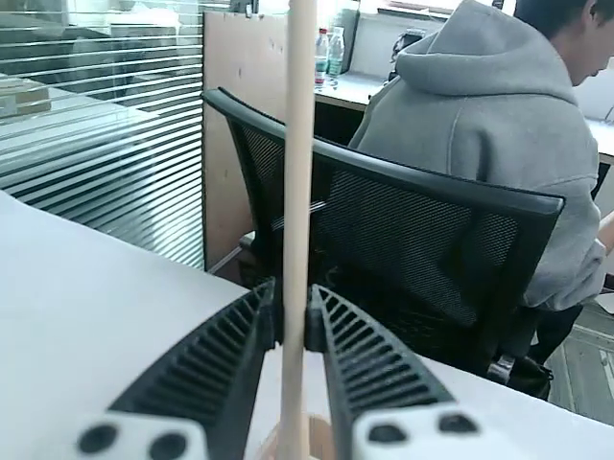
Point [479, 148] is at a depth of 59 centimeters.
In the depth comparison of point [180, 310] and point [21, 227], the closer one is point [180, 310].
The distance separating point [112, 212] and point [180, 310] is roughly 65 centimeters.
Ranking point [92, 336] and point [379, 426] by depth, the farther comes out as point [92, 336].
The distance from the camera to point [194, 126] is 125 centimeters.
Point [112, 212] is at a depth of 104 centimeters.
